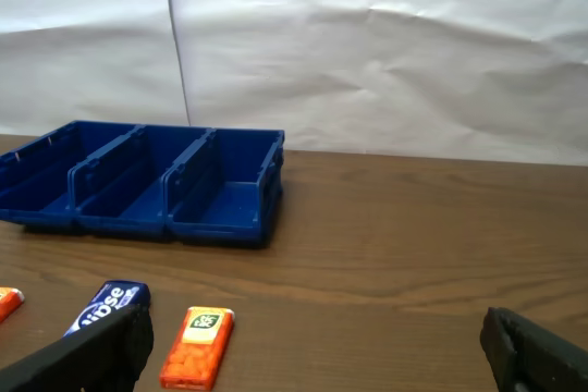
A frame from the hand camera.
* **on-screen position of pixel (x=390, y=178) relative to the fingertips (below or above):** above
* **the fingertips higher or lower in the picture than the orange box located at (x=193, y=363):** higher
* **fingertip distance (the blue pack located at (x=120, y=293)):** 263 millimeters
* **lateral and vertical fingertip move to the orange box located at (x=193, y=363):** 93 millimeters left; 150 millimeters down
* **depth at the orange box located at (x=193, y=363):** 254 millimeters
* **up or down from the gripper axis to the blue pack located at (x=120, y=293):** down
